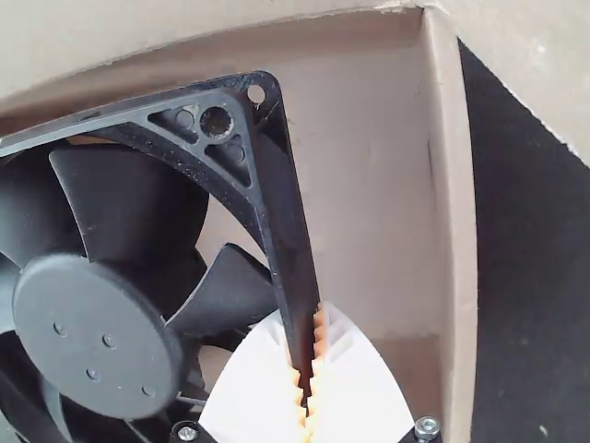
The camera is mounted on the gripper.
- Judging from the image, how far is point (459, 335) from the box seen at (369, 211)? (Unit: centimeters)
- 9.0 cm.
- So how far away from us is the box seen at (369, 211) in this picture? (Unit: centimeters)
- 20.2 cm.
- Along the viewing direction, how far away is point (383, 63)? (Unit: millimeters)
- 187 mm.
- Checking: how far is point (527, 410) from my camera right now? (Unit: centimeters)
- 21.0 cm.
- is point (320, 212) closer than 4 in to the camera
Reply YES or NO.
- NO.
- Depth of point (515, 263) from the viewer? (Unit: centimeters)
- 19.7 cm.
